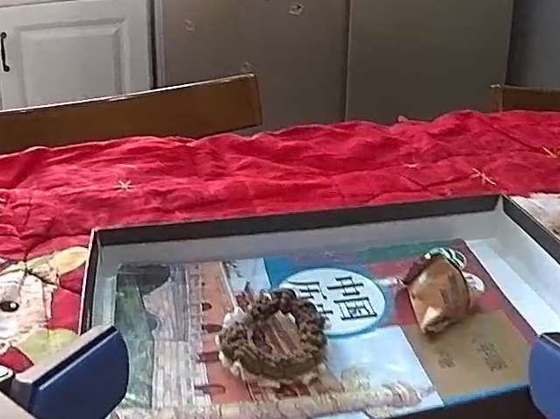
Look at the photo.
If this photo were printed on clear film and viewed from the front, would the tan wrapped packet @ column 439, row 296 be on the right or left of the picture book? Return JSON.
Answer: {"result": "right"}
A robot computes the horizontal offset from the brown bead wreath to the tan wrapped packet @ column 439, row 296 in image pixels, with x increasing rightward. Is that offset positive or negative? Return JSON.
Answer: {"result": "positive"}
If the robot was trying to centre the red bear-print cloth @ column 169, row 173, did its aim overshoot to the right? Return JSON.
Answer: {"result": "yes"}
Measured horizontally, which side edge of the photo is a longer distance from the picture book: right or left? Return JSON.
Answer: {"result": "right"}
